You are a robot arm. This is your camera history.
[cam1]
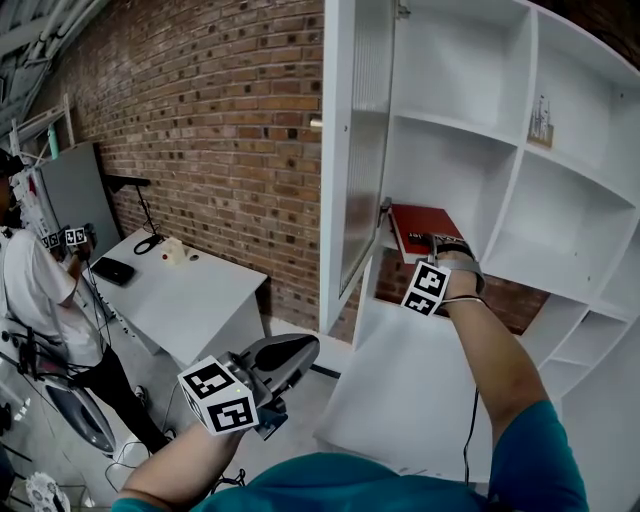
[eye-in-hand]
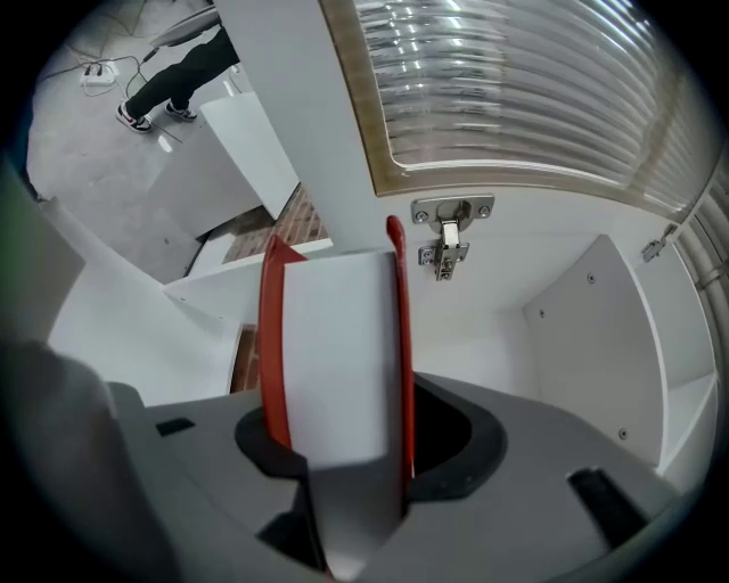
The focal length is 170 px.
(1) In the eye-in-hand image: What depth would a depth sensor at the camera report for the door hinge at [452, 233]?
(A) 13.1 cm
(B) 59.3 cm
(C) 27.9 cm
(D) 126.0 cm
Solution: (A)
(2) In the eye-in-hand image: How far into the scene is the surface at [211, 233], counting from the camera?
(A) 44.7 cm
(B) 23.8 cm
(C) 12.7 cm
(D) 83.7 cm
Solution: (D)
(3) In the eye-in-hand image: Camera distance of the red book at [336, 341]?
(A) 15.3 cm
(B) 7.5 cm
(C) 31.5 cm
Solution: (B)
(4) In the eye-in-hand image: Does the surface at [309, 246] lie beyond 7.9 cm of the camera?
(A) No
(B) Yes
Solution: (B)
